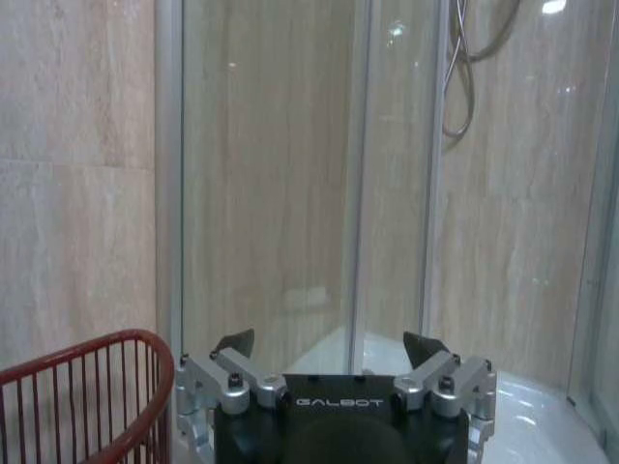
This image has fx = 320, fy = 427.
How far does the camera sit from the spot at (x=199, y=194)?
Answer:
19.2 inches
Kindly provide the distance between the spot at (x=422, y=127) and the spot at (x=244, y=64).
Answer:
26.2 inches
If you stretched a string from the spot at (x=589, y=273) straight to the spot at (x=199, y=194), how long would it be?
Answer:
39.5 inches
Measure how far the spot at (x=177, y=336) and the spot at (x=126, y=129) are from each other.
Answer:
9.9 inches
